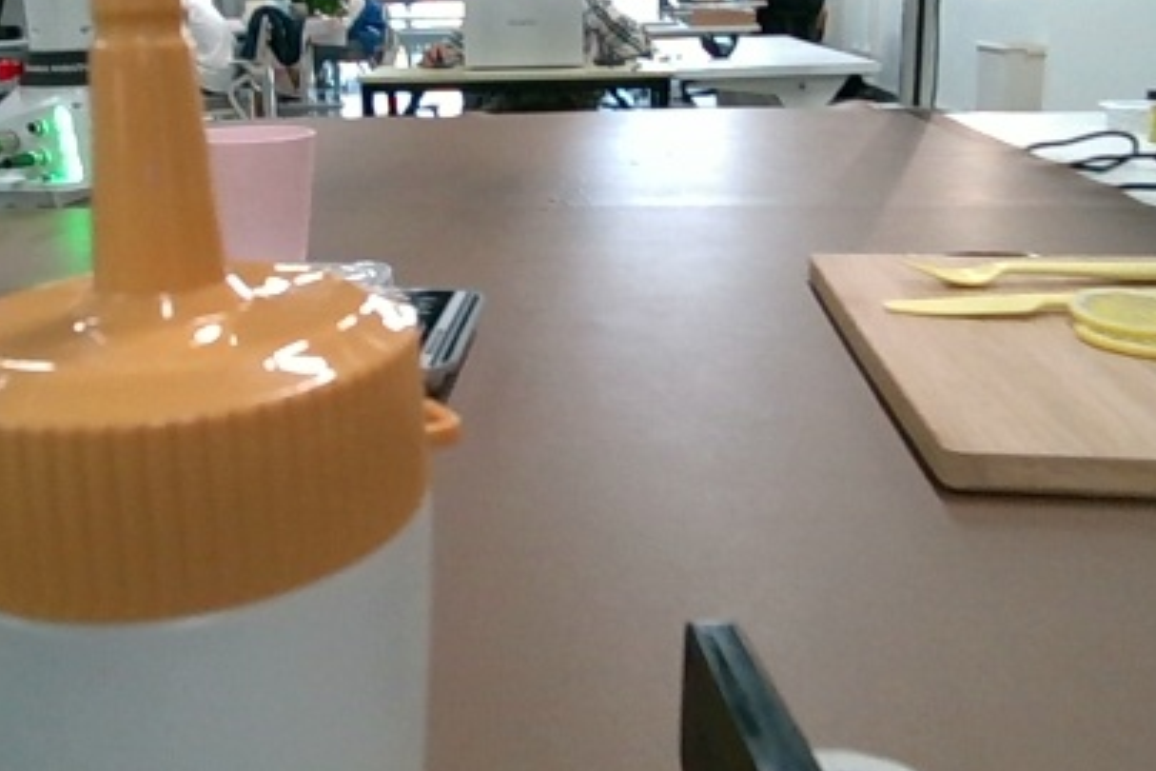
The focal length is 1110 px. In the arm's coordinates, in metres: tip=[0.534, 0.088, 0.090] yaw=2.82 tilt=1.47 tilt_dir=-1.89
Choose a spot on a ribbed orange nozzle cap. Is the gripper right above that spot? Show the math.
Ribbed orange nozzle cap: at (164, 435)
Spot straight below the gripper: below the image
Gap right in the image ≈ -0.013 m
Gap up in the image ≈ -0.054 m, after correcting for the viewing angle (in raw pixels, the point is above the landing spot)
Image right, in the arm's axes = (cos(yaw), sin(yaw)) = (cos(2.82), sin(2.82)) = (-0.949, 0.316)
Image up, in the arm's axes = (-sin(yaw), cos(yaw)) = (-0.316, -0.949)
Move = gap right * image right + gap up * image up = -0.013 * (-0.949, 0.316) + (-0.054) * (-0.316, -0.949) = (0.029, 0.047) m
Goal = tip + move = (0.534, 0.088) + (0.029, 0.047) = (0.563, 0.135) m
Length of the move = sqrt(0.029^2 + 0.047^2) = 0.055 m
Lined up (within 0.02 m)? 0.055 >= 0.02, so no
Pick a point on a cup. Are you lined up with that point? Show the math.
Cup: at (258, 161)
Spot straight below the gripper: below the image
Gap right in the image ≈ -0.075 m
Gap up in the image ≈ 0.407 m
Image right, in the arm's axes = (cos(yaw), sin(yaw)) = (cos(2.82), sin(2.82)) = (-0.949, 0.316)
Image up, in the arm's axes = (-sin(yaw), cos(yaw)) = (-0.316, -0.949)
Move = gap right * image right + gap up * image up = -0.075 * (-0.949, 0.316) + 0.407 * (-0.316, -0.949) = (-0.057, -0.410) m
Goal = tip + move = (0.534, 0.088) + (-0.057, -0.410) = (0.477, -0.322) m
Length of the move = sqrt((-0.057)^2 + (-0.410)^2) = 0.414 m
Lined up (within 0.02 m)? 0.414 >= 0.02, so no
